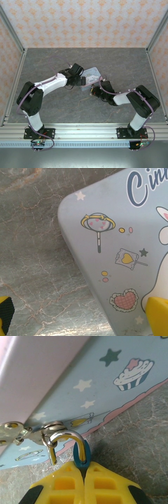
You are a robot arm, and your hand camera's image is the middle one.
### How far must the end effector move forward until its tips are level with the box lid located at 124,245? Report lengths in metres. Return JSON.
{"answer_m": 0.016}

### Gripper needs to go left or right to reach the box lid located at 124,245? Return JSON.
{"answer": "right"}

